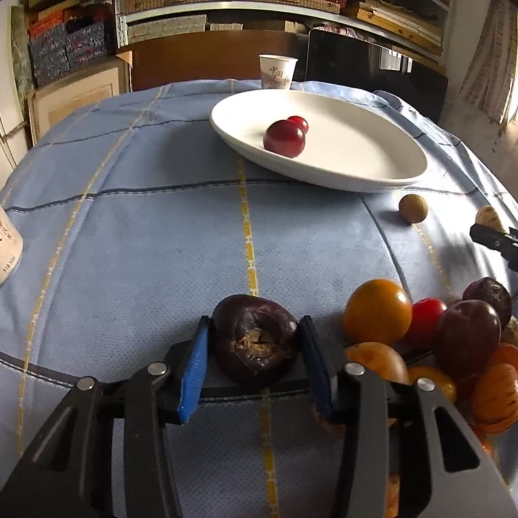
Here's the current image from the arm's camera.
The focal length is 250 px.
Cutting away the image from the top down, is the wrinkled dark purple fruit seen at (x=255, y=342) gone before the paper cup? no
Poking the wrinkled dark purple fruit seen at (x=255, y=342) so it drifts away from the small orange fruit seen at (x=377, y=313): right or left side, as the camera sees it? right
In the camera image, which way should you not move to go from the small orange fruit seen at (x=377, y=313) toward the wrinkled dark purple fruit seen at (x=255, y=342), right or left? right
After exchanging the positions of the wrinkled dark purple fruit seen at (x=255, y=342) and the paper cup, would the camera see the paper cup as the more distant of the two? no
If an ultrasonic sensor beside the lens pinged both, which echo would return first: the wrinkled dark purple fruit seen at (x=255, y=342) or the paper cup? the wrinkled dark purple fruit
